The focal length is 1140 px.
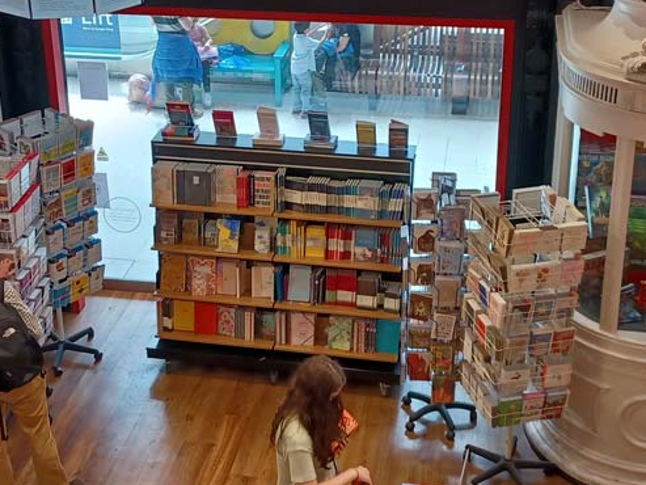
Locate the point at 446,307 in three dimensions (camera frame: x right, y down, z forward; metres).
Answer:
(0.72, 0.38, 6.66)

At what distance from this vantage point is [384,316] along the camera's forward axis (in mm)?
7161

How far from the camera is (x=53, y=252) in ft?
24.2

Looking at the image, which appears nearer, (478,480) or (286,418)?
(286,418)

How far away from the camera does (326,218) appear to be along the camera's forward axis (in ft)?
23.1

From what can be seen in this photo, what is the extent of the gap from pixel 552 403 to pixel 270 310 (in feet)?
6.68

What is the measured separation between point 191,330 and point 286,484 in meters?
2.84

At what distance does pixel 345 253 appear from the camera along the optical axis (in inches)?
281

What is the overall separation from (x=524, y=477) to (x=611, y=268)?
52.4 inches

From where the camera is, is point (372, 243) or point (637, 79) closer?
point (637, 79)

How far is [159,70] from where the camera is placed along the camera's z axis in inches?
312

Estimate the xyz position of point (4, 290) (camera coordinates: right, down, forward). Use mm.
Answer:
(-1619, 243, 5761)

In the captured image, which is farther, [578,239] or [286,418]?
[578,239]

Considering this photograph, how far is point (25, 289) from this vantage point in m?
6.73

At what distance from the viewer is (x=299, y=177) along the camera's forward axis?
7.07 meters

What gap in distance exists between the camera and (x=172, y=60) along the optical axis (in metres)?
7.85

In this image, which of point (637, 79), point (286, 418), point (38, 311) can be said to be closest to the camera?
point (286, 418)

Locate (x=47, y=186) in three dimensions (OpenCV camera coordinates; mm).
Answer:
(-1753, -355, 7206)

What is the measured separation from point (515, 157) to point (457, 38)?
85cm

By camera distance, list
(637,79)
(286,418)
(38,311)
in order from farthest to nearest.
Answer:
1. (38,311)
2. (637,79)
3. (286,418)

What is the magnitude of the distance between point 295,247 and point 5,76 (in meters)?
2.44

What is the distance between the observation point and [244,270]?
24.2 ft

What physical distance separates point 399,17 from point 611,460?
2.96 meters
